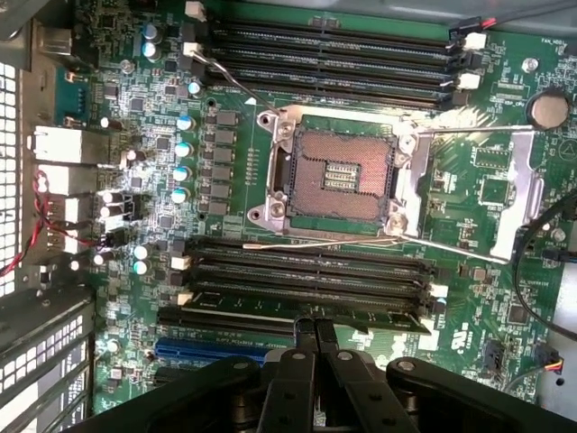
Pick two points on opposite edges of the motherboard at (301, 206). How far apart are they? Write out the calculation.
Real span ≈ 27.2 cm
Edges: (91, 206), (548, 206)
Apparent span = 548 - 91 = 457 px
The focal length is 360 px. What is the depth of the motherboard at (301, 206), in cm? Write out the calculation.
Distance from the camera = focal length × real span / apparent span = 360 × 27.2 / 457 = 21.4 cm
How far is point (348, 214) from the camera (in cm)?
20.8
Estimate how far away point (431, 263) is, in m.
0.213
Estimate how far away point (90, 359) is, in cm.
22.4
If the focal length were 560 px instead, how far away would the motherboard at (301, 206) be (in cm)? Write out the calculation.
Distance from the camera = focal length × real span / apparent span = 560 × 27.2 / 457 = 33.3 cm
